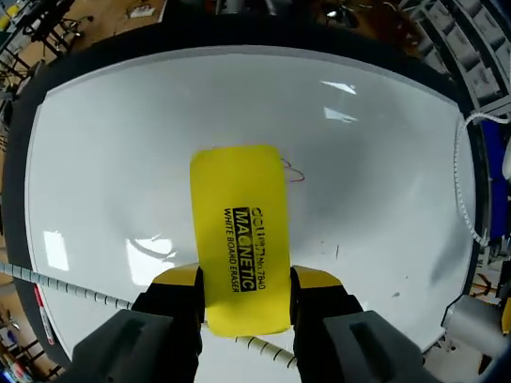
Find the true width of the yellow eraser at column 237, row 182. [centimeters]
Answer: My estimate is 4.6 cm.
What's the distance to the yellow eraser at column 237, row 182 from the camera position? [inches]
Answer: Around 3.8 in.
